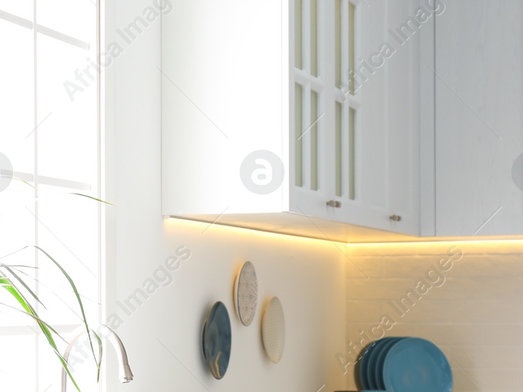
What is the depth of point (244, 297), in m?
3.469
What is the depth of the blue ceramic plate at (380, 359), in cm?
418.8
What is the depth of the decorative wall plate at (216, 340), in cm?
326.6
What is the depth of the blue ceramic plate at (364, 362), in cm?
422.3
